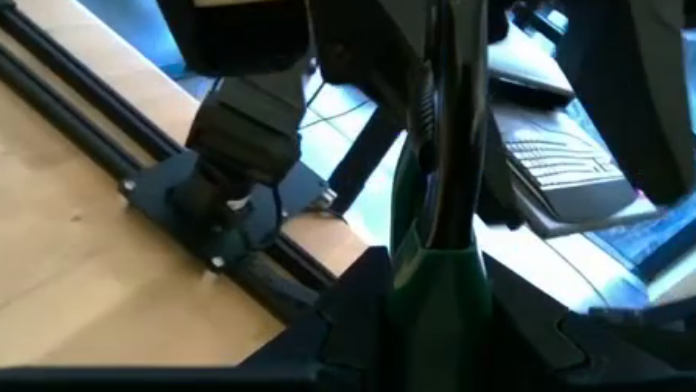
Query: Can you see whether the surface at 285,58 or the pruning shears near 435,192 is farther from the camera?
Result: The surface at 285,58
Query: How much distance separates the camera from the surface at 70,271, in millimetres?
Result: 402 millimetres
Query: What distance is there between the pruning shears near 435,192 and the surface at 70,271, in millimetres?
Result: 403 millimetres
Query: Tell me how far into the scene the surface at 64,363 sits, measured from the camera. I need it in millimetres.
Result: 369 millimetres
